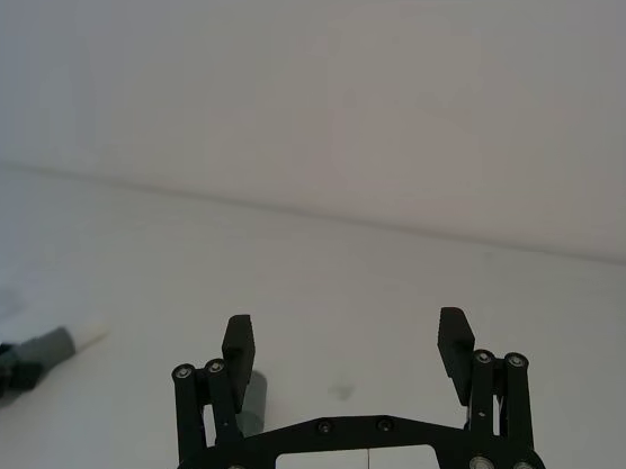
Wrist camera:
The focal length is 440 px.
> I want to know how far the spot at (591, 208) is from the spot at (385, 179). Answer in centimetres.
25.5
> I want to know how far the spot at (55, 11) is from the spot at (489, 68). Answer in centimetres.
50.5
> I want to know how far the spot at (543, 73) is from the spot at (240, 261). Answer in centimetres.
39.1
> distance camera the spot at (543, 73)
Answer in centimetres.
46.5
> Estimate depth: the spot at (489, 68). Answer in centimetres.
47.2
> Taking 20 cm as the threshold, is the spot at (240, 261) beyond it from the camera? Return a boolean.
True
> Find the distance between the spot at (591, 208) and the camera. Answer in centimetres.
52.7
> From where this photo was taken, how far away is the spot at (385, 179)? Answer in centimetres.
56.3
